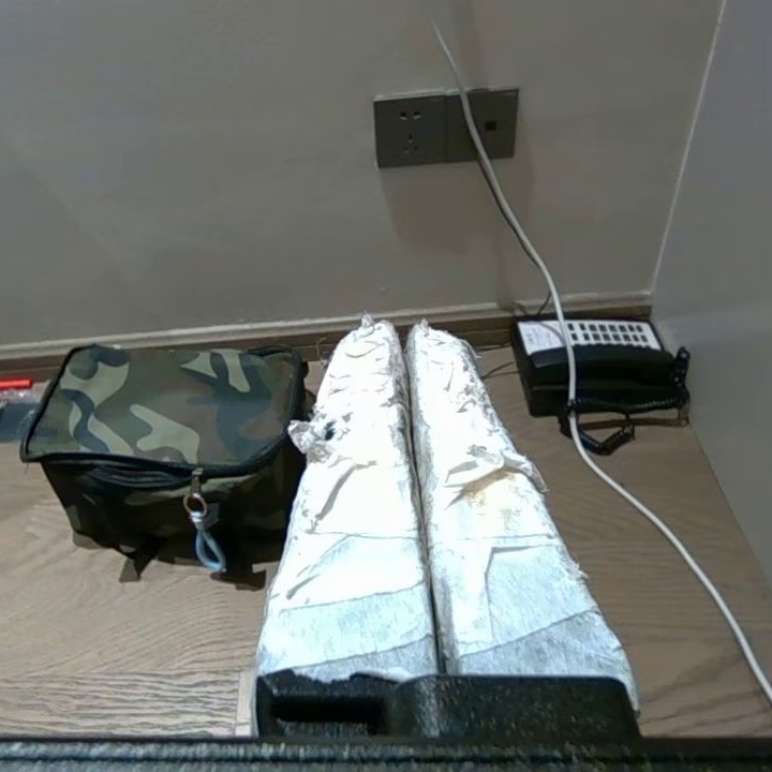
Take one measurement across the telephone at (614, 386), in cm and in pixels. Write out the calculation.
True size ≈ 21.9 cm
Edges: (522, 383), (686, 390)
Apparent size = sqrt((686 - 522)^2 + (390 - 383)^2) = 164 px
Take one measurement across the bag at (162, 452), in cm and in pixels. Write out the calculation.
True size ≈ 26.1 cm
Edges: (162, 553), (163, 349)
Apparent size = sqrt((163 - 162)^2 + (553 - 349)^2) = 204 px
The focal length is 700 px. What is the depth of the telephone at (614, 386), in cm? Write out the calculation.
Distance = focal length * true size / apparent size = 700 * 21.9 / 164 = 93.5 cm
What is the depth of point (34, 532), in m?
0.929
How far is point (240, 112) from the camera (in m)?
0.844
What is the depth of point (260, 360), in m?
0.870
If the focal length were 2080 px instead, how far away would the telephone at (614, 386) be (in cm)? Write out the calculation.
Distance = focal length * true size / apparent size = 2080 * 21.9 / 164 = 277.8 cm
